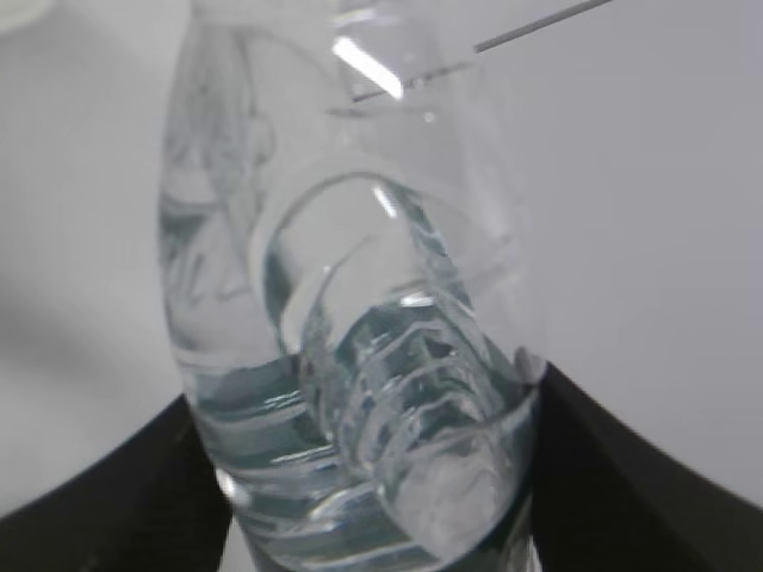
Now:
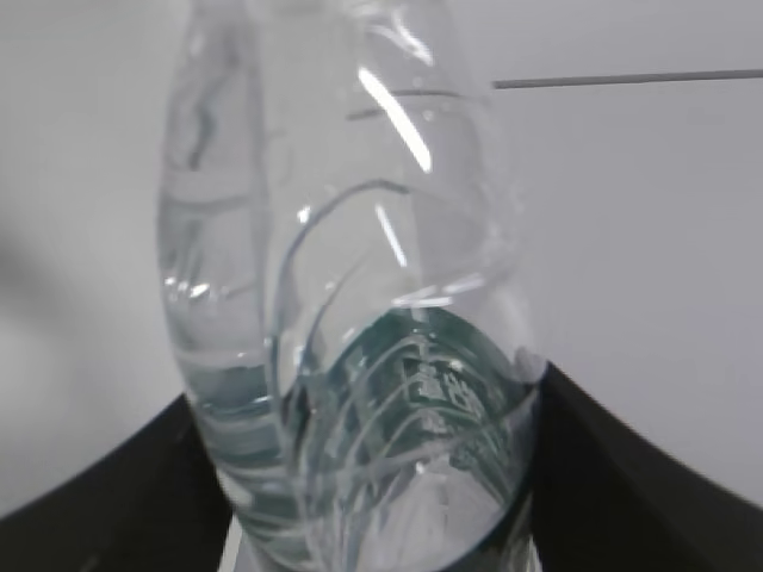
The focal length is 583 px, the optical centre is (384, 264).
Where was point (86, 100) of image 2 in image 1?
[102, 184]
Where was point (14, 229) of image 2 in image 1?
[69, 318]
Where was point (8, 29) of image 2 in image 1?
[12, 142]
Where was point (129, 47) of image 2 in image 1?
[127, 124]
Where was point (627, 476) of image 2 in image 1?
on the gripper
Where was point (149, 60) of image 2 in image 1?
[150, 130]
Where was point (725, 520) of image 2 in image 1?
on the gripper
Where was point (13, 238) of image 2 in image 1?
[71, 327]
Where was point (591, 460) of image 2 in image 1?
on the gripper
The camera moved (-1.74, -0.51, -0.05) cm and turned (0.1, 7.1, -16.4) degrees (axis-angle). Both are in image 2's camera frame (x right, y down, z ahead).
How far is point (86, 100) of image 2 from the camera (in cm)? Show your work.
Same point in image 1: (102, 184)
Lens distortion: small
Corrected for the turn = (102, 184) rotated by (-0.1, -7.1, 16.4) degrees = (45, 87)
Disparity in x = 45 − 86 = -41 px
Pixels from centre = 45 − 384 = -339 px
Depth = (focal length × move right − pixels from centre × move ahead) / disparity = (583 × (-1.74) − (-339) × (-0.05)) / (-41) = (-1014.42 − 16.95) / (-41) = -1031.37 / (-41) = 25.2 cm
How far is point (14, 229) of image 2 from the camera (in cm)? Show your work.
Same point in image 1: (69, 318)
Lens distortion: small
Corrected for the turn = (69, 318) rotated by (-0.1, -7.1, 16.4) degrees = (-34, 214)
Disparity in x = -34 − 14 = -48 px
Pixels from centre = -34 − 384 = -418 px
Depth = (focal length × move right − pixels from centre × move ahead) / disparity = (583 × (-1.74) − (-418) × (-0.05)) / (-48) = (-1014.42 − 20.9) / (-48) = -1035.32 / (-48) = 21.6 cm
